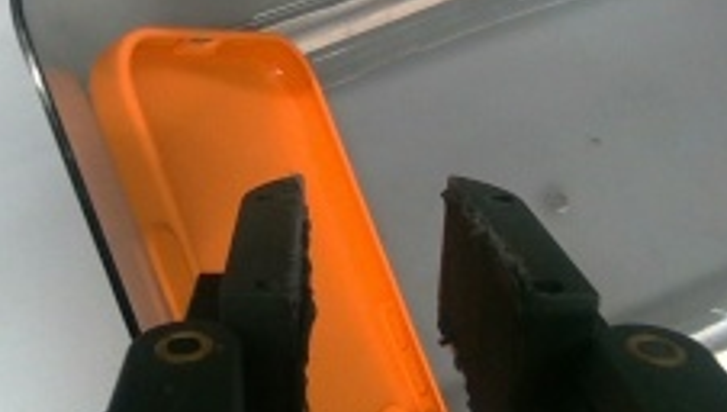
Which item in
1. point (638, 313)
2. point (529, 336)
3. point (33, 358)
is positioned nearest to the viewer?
point (529, 336)

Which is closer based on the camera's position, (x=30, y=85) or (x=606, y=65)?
(x=30, y=85)

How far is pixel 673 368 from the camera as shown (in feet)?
0.235

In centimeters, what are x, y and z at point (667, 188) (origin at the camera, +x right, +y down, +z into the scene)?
(9.5, -0.6, 22.7)

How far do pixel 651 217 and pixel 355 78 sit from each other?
103 mm

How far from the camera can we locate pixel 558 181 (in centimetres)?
22.1

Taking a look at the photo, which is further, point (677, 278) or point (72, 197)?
point (677, 278)

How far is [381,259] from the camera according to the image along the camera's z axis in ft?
0.657

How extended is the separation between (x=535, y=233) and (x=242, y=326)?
40mm

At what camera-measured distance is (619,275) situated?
22.3 centimetres

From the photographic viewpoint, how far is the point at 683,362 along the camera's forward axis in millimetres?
73

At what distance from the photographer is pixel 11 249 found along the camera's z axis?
0.194 m

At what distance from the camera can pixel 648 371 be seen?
71 millimetres

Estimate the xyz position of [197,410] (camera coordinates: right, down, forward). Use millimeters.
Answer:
(-15, 18, 61)

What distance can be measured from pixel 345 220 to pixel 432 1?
74 millimetres

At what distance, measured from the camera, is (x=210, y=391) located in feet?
0.208

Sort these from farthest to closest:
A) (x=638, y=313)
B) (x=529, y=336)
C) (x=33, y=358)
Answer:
(x=638, y=313), (x=33, y=358), (x=529, y=336)

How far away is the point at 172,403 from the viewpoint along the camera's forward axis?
6.1 centimetres

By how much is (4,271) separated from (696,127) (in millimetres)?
217

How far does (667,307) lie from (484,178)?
7.1 cm

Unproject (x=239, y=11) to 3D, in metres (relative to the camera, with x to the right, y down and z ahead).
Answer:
(-0.038, -0.058, 0.207)

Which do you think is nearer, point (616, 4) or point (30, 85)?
point (30, 85)

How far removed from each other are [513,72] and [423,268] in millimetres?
67
